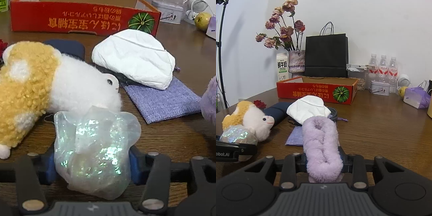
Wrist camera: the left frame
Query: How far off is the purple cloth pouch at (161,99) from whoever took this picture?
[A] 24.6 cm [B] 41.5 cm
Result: A
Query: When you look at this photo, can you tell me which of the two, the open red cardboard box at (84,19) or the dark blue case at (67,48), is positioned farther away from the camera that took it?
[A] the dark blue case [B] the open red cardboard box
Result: B
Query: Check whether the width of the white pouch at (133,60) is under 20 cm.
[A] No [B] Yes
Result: B
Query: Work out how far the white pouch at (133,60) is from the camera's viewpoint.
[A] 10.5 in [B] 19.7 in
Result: A
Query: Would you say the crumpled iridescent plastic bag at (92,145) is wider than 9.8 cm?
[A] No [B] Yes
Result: A
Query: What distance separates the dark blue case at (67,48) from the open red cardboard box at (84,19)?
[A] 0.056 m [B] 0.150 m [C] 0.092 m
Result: B
